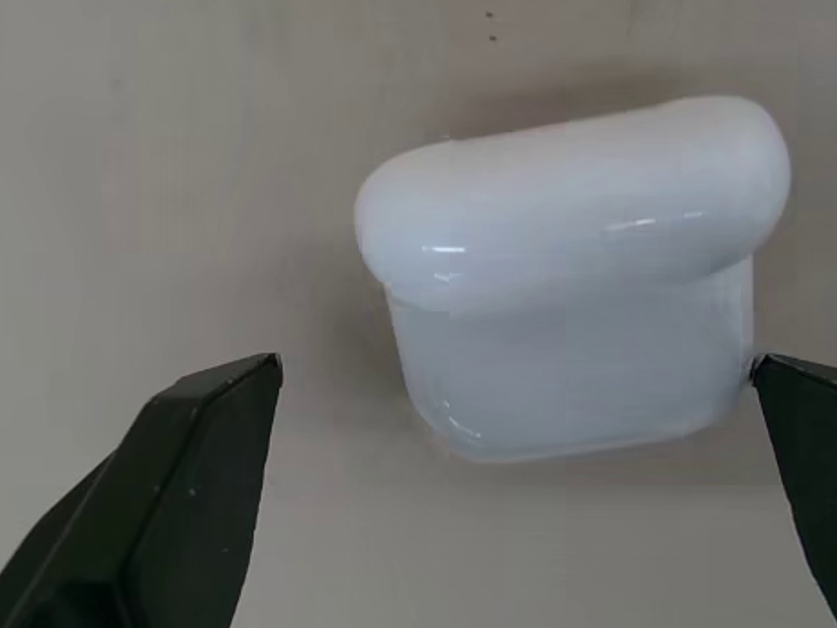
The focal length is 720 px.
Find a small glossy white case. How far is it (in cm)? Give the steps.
Location: (564, 266)
Opposite edges: (394, 319), (751, 256)
Size in the image = √((751 - 394)² + (319 - 256)²) = 363 px
True size ≈ 4.2 cm
Depth = focal length × true size / size in the image = 720 × 4.2 / 363 = 8.3 cm
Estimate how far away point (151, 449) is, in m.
0.069
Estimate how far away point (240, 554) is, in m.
0.083
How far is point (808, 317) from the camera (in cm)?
10.4
